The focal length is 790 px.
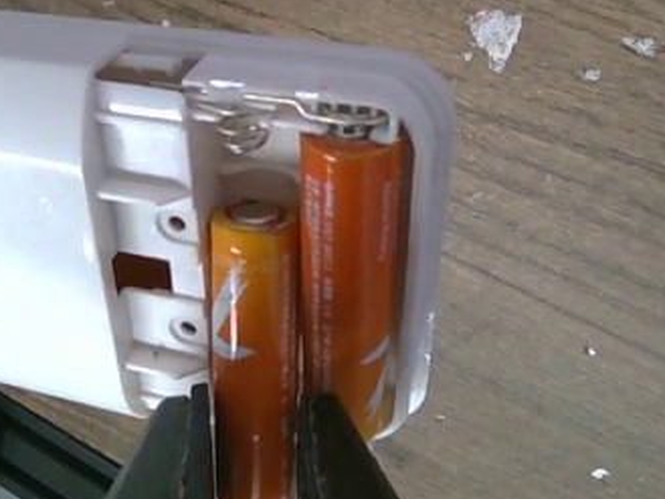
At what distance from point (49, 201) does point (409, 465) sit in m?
0.270

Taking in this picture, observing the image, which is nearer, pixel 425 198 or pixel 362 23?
pixel 425 198

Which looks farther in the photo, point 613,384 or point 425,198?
point 613,384

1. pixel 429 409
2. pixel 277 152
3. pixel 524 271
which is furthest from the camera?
pixel 429 409

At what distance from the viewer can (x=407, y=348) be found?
0.097 meters

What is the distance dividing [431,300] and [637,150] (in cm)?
18.3

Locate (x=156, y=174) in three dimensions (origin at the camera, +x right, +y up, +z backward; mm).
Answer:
(-19, 8, -84)

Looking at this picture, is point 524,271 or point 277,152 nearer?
point 277,152

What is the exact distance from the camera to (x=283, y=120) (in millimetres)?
81

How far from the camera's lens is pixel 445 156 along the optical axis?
0.278ft

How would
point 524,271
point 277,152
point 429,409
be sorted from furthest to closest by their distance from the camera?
point 429,409, point 524,271, point 277,152

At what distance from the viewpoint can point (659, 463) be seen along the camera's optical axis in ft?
0.968

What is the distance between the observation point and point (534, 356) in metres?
0.294

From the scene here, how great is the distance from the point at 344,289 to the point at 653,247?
207mm

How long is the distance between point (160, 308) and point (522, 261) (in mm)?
204

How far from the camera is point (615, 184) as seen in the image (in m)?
0.260

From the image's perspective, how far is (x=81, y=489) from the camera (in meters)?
0.402

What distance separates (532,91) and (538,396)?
0.113m

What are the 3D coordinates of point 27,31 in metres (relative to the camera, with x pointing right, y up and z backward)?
(-0.035, 0.025, -0.086)

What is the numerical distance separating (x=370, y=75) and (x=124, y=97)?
0.025 meters

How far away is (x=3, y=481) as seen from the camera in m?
0.422

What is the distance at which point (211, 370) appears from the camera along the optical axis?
0.317ft

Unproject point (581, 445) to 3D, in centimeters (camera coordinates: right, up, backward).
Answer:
(9.0, -7.0, -30.2)
